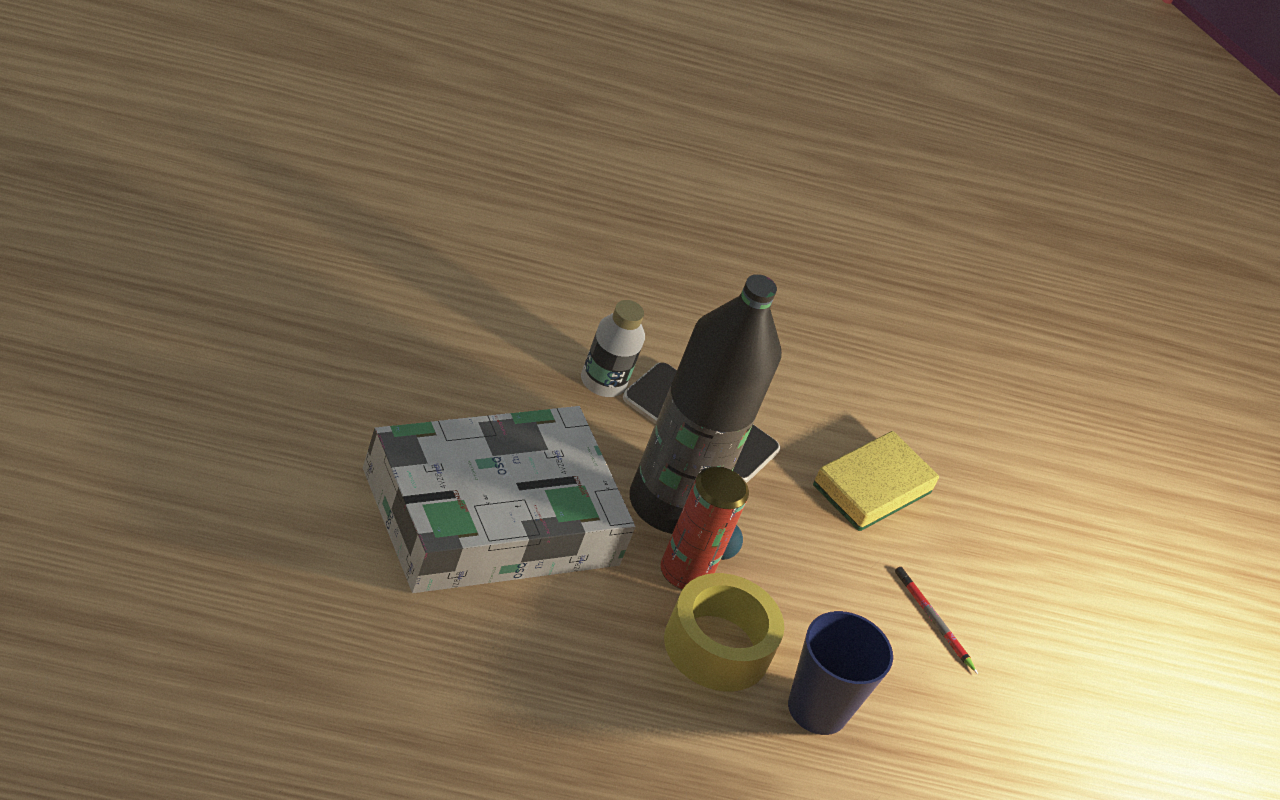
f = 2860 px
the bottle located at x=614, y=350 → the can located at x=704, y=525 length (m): 0.26
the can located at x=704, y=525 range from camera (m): 2.73
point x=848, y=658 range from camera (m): 2.74
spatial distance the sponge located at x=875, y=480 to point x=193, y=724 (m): 0.78
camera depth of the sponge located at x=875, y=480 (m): 2.94
